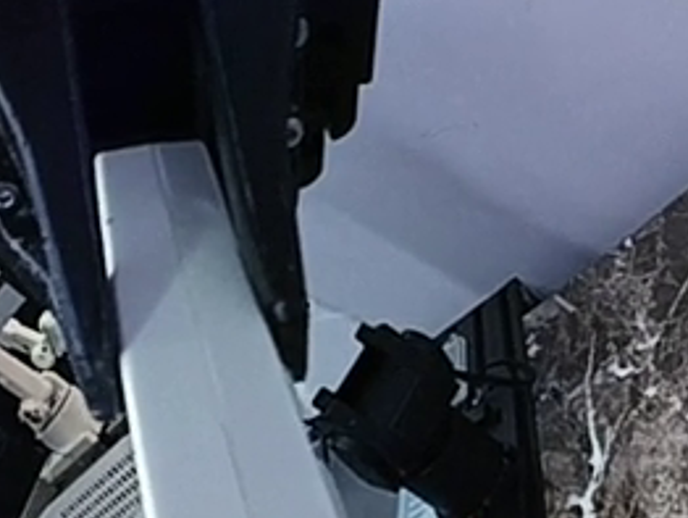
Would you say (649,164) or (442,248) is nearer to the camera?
(649,164)

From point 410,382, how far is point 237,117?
0.413 metres

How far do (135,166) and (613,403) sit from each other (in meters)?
0.479

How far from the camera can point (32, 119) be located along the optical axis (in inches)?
4.71

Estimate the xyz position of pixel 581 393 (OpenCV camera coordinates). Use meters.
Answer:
(0.161, 0.091, 0.592)

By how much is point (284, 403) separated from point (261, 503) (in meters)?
0.015

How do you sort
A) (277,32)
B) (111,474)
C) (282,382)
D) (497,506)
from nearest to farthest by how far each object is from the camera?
(282,382), (277,32), (497,506), (111,474)

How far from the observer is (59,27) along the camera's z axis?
0.127 m

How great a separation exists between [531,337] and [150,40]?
57.1 cm

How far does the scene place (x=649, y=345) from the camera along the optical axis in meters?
0.568

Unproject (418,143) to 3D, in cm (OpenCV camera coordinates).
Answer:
(5.9, -9.0, 69.8)

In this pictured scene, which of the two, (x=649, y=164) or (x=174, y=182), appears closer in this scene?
(x=174, y=182)

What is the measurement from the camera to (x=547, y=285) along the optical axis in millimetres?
756

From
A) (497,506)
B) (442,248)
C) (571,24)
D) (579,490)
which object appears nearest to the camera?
(579,490)

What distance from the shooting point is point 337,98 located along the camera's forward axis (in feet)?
0.639

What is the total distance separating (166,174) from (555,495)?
46.5 cm

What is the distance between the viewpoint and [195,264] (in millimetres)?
121

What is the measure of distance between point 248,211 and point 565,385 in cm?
52.5

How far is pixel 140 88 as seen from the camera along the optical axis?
0.156 metres

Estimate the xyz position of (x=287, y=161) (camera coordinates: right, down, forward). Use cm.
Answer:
(-0.8, -1.4, 12.7)

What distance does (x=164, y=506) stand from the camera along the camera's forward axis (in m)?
0.088

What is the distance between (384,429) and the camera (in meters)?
0.516

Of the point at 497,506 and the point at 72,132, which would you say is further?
the point at 497,506
